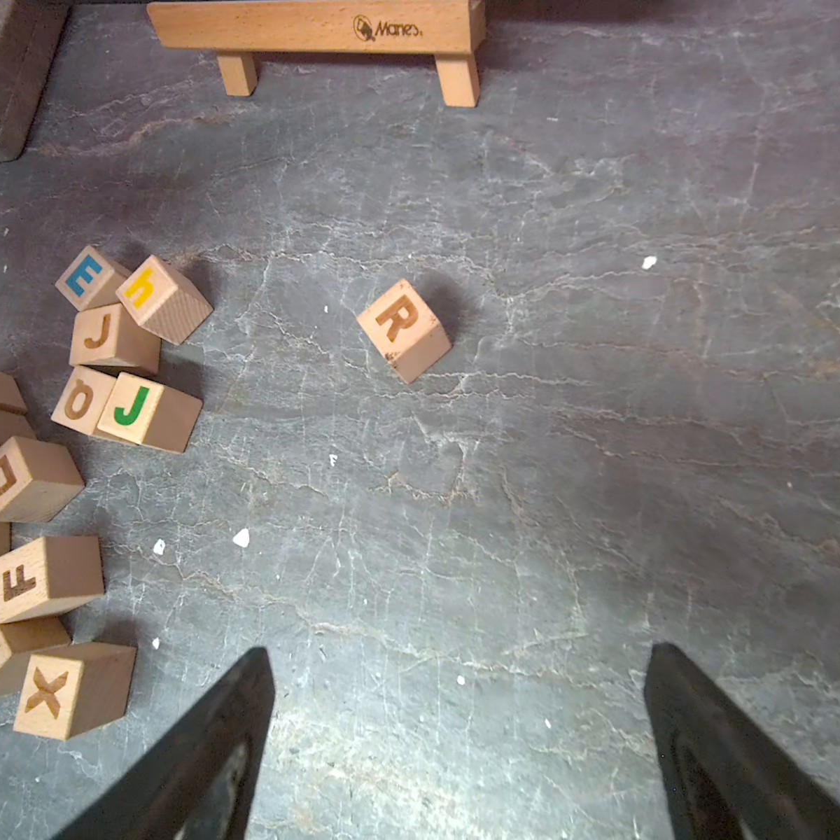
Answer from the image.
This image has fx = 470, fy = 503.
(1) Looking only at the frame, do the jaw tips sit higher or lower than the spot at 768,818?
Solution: higher
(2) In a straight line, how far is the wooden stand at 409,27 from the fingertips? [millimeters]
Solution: 264 mm
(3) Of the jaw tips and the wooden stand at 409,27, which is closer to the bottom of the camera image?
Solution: the jaw tips
